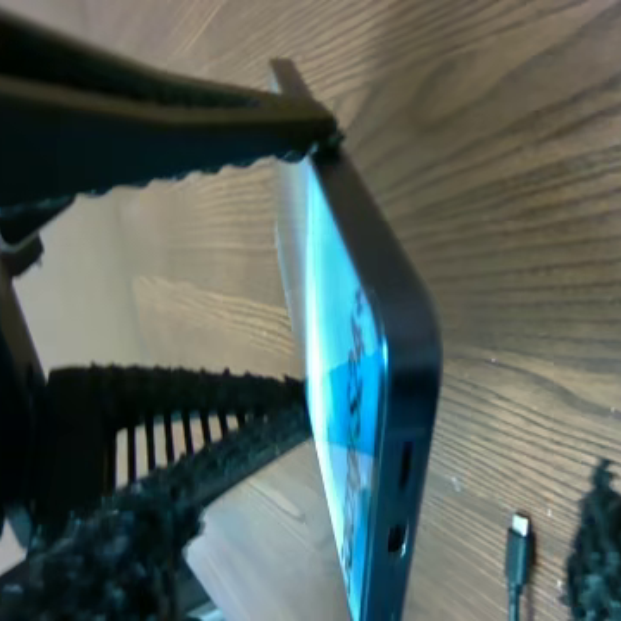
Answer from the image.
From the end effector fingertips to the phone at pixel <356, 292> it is 0.043 m.
